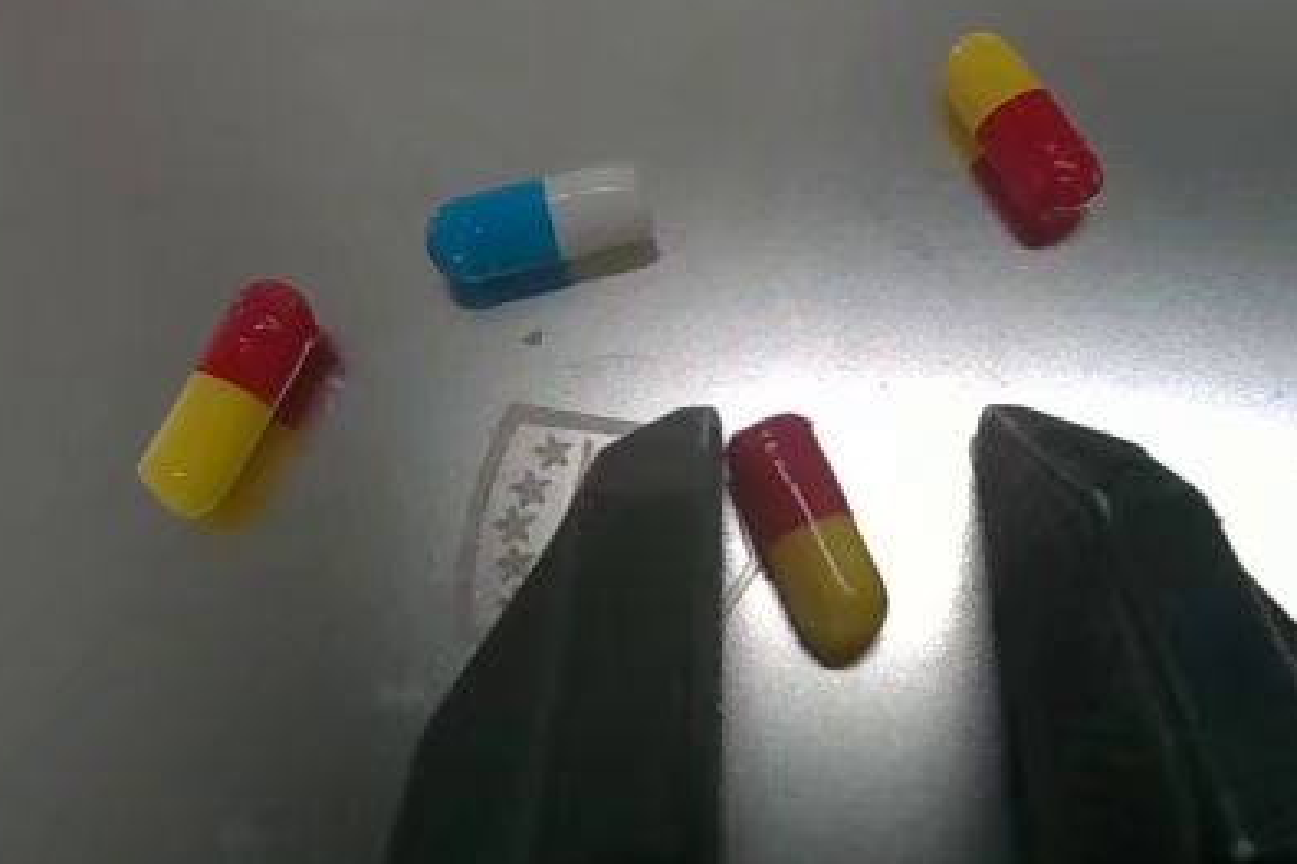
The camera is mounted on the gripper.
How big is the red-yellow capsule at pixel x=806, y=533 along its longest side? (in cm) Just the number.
2.0
